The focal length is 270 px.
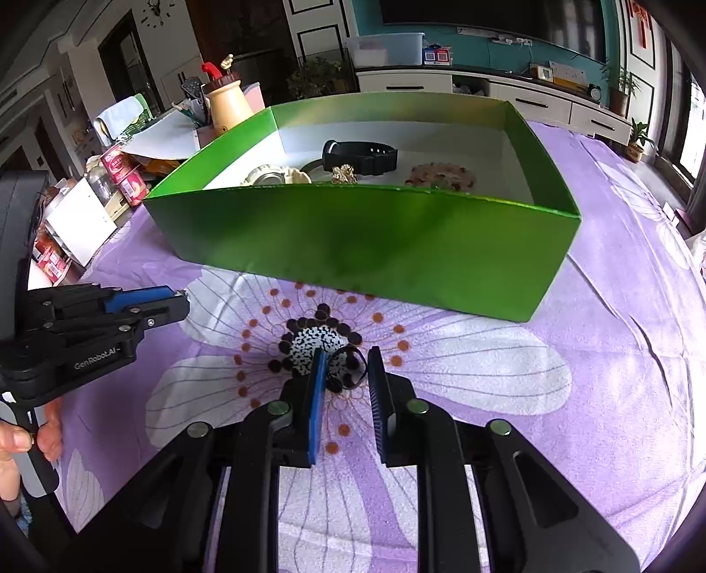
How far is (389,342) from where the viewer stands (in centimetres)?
13.8

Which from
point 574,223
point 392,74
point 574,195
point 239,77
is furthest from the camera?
point 392,74

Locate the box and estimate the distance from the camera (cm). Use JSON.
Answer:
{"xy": [375, 246], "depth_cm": 12.3}

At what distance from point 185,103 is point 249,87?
5.54 inches

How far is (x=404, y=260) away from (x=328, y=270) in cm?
4.7

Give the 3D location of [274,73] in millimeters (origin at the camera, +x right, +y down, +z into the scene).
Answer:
(-969, -2768, 2626)

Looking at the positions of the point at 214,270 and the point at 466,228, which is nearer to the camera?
the point at 466,228

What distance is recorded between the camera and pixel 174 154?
336 mm

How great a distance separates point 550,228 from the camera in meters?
0.08

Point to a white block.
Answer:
[81, 220]

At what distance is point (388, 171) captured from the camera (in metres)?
0.24

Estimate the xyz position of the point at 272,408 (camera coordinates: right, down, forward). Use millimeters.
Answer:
(-23, 36, 72)

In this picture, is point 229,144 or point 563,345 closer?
point 563,345

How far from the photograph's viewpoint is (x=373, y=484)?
9.5 centimetres

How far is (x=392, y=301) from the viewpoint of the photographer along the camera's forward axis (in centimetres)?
15.4

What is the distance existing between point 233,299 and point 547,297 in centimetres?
20.6

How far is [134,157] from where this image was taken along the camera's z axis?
1.051 feet

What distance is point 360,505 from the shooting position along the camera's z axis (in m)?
0.09

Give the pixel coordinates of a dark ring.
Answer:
(350, 368)

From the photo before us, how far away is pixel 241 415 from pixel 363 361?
7.2cm
